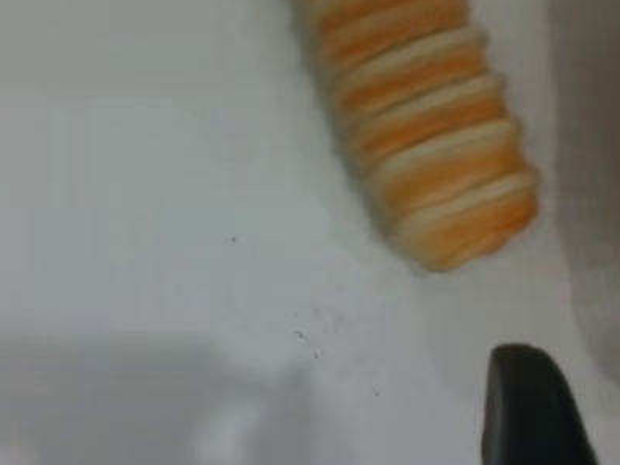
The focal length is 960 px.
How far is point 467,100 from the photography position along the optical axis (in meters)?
0.301

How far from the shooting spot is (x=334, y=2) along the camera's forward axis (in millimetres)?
303

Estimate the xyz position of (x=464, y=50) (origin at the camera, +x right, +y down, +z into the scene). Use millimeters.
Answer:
(49, -58, 303)

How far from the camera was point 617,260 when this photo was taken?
34.0cm

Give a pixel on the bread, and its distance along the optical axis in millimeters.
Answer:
(412, 74), 300 millimeters

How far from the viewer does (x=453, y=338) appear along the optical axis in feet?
1.050

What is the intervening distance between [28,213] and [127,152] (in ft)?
0.119

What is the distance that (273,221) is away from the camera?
1.038 ft

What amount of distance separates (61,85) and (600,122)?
0.192m

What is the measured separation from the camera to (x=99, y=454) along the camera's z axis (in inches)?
11.29

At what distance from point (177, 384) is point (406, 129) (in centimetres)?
10.6

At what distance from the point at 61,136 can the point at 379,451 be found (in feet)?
0.467

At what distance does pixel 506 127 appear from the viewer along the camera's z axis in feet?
0.994

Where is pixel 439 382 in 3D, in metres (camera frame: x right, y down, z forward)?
(0.042, 0.049, 0.315)

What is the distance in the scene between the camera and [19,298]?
0.293 meters
